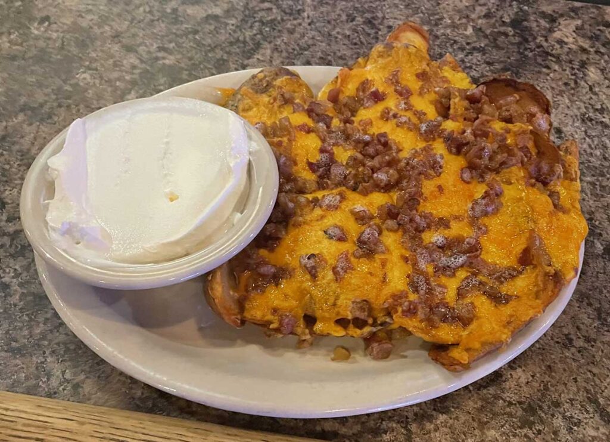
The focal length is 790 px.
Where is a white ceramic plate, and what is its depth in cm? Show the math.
Position in the image: (248, 356)
Edges: (50, 301), (515, 356)
Span in the image = √((515 − 50)² + (356 − 301)²) = 468 px
Actual span ≈ 23.1 cm
Distance = focal length × actual span / span in the image = 790 × 23.1 / 468 = 39.0 cm
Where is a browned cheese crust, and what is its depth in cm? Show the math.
Position in the image: (405, 206)
Edges: (209, 277), (579, 194)
Span in the image = √((579 − 209)² + (277 − 194)²) = 379 px
Actual span ≈ 19.2 cm
Distance = focal length × actual span / span in the image = 790 × 19.2 / 379 = 40.0 cm
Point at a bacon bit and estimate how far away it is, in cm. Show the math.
Position in the image: (487, 201)
Edges: (473, 217), (501, 185)
Span in the image = √((501 − 473)² + (217 − 185)²) = 43 px
Actual span ≈ 2.1 cm
Distance = focal length × actual span / span in the image = 790 × 2.1 / 43 = 38.6 cm
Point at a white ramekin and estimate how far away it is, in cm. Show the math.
Position in the image: (152, 271)
Edges: (25, 232), (269, 214)
Span in the image = √((269 − 25)² + (232 − 214)²) = 245 px
Actual span ≈ 11.5 cm
Distance = focal length × actual span / span in the image = 790 × 11.5 / 245 = 37.1 cm
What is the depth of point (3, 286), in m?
0.448
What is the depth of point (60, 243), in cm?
36.9
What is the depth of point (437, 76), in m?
0.460
